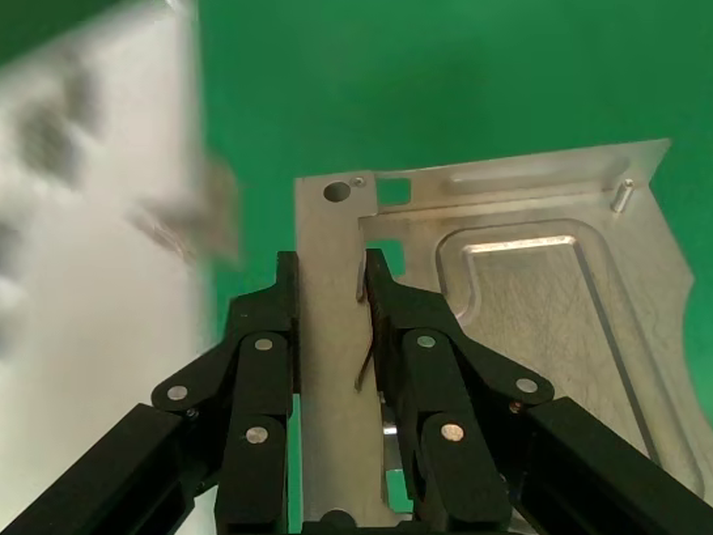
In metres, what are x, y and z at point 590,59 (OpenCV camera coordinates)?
(0.124, -0.112, 0.318)

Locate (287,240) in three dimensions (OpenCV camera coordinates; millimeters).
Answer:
(-41, -16, 330)

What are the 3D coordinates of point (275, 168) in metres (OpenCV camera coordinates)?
(-0.051, -0.062, 0.348)

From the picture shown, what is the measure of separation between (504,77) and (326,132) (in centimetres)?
10.5

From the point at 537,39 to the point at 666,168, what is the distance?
102 mm

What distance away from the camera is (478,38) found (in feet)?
1.12

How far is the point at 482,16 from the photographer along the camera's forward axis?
1.132 ft

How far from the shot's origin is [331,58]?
0.37 m

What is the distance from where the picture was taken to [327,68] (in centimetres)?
36.3

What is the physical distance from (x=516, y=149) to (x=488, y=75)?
0.169 ft

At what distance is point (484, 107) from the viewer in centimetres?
32.5

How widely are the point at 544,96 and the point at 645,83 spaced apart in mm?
47

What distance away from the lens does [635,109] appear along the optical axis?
0.30 meters

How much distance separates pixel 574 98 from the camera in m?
0.31

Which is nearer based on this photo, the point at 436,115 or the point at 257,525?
the point at 257,525

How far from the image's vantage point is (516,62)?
32.9 cm

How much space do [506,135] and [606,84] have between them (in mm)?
55

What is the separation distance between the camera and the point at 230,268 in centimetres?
33.3

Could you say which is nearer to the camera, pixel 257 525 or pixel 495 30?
pixel 257 525

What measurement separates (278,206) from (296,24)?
0.14 m

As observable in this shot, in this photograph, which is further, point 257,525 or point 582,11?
point 582,11
